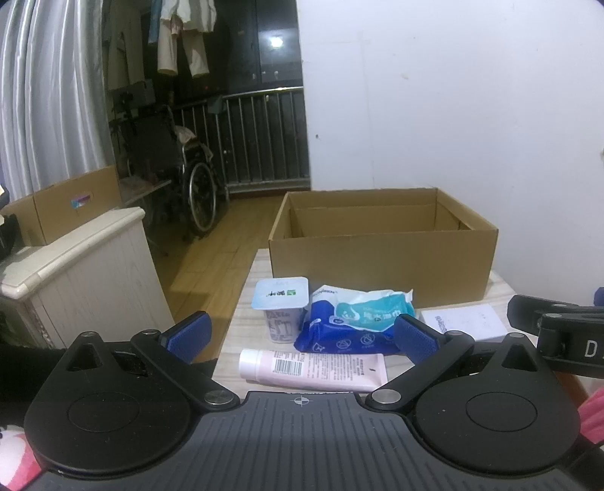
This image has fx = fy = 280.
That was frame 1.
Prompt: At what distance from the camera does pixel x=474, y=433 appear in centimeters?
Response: 4.6 cm

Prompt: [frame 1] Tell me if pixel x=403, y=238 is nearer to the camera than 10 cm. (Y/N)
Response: N

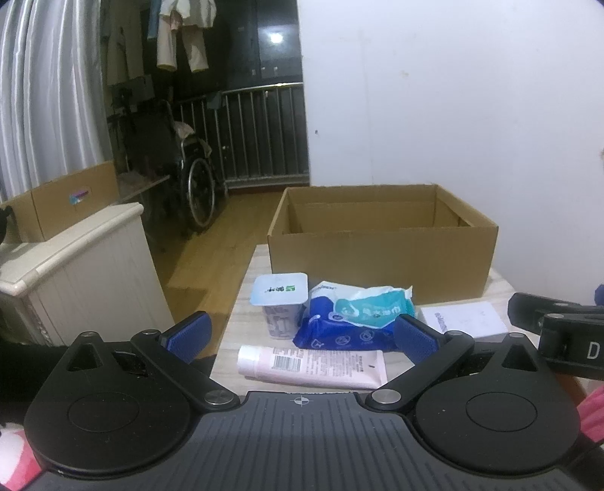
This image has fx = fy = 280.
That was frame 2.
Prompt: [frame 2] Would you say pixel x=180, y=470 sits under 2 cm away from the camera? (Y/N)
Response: N

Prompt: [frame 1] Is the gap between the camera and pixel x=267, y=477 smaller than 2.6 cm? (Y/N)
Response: N

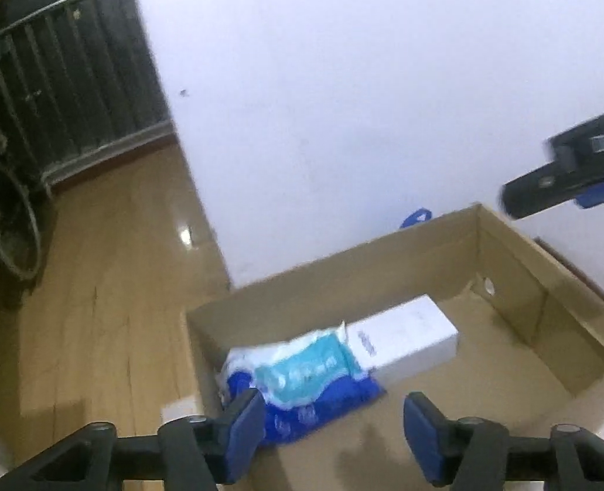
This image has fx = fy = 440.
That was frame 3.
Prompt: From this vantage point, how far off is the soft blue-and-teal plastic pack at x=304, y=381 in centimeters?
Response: 34.8 cm

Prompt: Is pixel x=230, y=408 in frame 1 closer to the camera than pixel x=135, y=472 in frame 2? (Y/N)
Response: N

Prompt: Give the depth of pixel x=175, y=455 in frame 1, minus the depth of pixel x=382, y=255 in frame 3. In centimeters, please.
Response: -34.0 cm

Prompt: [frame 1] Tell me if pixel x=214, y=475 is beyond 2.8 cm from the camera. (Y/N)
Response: Y

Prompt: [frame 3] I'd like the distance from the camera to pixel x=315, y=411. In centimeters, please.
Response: 34.1 cm

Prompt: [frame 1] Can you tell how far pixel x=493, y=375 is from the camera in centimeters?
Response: 6.6 cm

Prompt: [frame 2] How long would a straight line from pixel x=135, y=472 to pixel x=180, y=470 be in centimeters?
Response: 1.0 cm

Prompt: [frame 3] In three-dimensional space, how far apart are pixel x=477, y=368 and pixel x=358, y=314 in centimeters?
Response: 12.0 cm

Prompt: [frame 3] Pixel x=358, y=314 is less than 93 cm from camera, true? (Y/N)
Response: Y

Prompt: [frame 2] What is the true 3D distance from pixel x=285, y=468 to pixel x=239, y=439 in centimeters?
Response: 1.2 cm

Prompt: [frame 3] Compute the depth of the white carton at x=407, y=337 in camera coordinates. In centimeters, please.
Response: 36.8 cm

